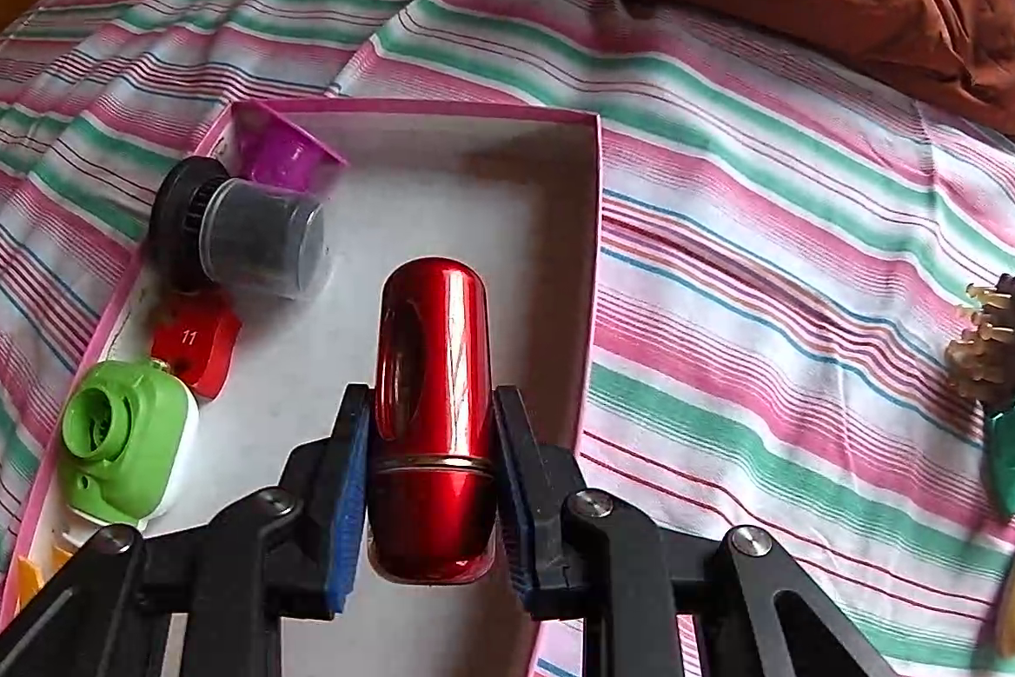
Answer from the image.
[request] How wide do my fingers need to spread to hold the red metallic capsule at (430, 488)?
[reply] 2.4 cm
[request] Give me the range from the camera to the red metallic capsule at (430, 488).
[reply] About 9.6 cm from the camera.
